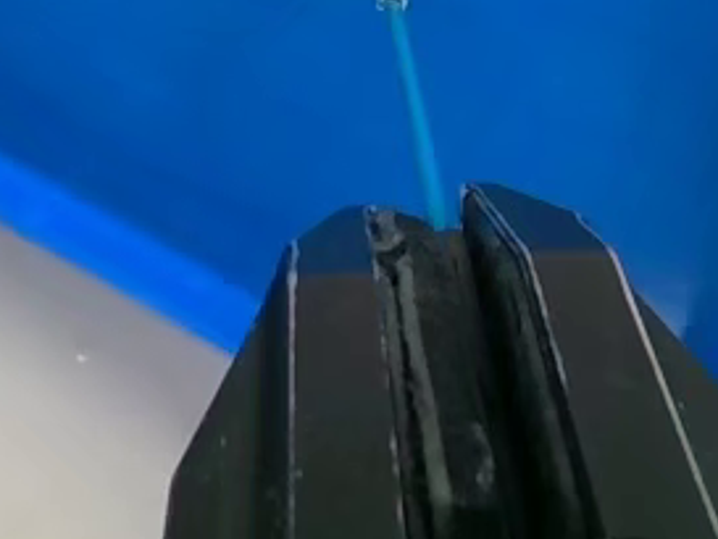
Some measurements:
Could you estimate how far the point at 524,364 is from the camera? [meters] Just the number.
0.066
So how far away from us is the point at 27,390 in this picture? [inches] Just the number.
9.9
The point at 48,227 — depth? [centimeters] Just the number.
18.8
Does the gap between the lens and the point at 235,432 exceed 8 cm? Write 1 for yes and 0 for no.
0
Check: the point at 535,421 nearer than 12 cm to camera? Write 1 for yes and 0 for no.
1
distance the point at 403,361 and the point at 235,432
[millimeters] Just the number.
12
